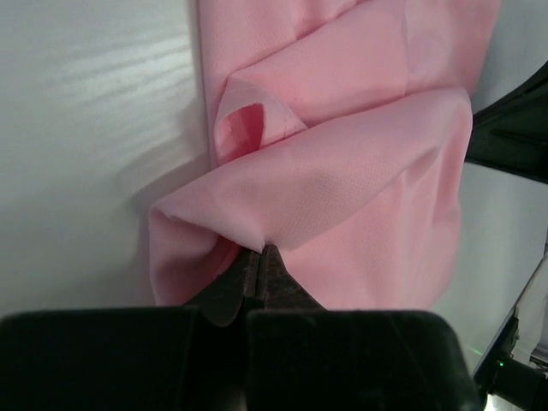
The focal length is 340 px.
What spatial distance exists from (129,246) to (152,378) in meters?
0.10

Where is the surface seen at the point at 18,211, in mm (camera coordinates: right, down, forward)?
(-74, 0, 95)

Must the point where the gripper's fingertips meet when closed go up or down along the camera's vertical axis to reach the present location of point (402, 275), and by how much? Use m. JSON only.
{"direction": "down", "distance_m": 0.028}

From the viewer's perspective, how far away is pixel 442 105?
185mm

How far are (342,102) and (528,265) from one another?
0.58 meters

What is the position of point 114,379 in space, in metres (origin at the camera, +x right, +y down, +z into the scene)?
(-0.015, 0.015, 0.030)

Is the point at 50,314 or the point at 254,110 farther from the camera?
the point at 254,110

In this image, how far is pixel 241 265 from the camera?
11.1 cm

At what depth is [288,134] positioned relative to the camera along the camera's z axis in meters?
0.14

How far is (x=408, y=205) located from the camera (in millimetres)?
213

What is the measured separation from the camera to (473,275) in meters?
0.38

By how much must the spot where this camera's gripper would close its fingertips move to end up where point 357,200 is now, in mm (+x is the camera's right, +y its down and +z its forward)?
(44, -21, 10)

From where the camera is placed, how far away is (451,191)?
0.24 metres

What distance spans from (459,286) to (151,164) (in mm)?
352

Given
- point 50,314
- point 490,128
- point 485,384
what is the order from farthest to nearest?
point 485,384
point 490,128
point 50,314

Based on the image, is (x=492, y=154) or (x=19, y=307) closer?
(x=19, y=307)

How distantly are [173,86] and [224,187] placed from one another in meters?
0.04

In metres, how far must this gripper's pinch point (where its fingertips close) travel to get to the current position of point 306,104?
0.07

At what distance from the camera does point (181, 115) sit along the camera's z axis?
0.392 ft

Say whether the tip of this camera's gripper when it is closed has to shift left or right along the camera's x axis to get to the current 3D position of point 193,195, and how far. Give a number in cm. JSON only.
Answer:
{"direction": "left", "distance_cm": 2.4}

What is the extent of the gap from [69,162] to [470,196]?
32.8 centimetres

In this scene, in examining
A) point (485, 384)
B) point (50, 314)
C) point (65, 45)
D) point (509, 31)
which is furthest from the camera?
point (485, 384)

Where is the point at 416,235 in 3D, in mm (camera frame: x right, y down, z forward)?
(97, 18, 232)

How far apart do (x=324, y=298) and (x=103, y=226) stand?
12.2cm

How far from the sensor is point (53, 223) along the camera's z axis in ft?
0.33

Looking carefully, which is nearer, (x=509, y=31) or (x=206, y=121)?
(x=206, y=121)

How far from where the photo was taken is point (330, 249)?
0.605ft
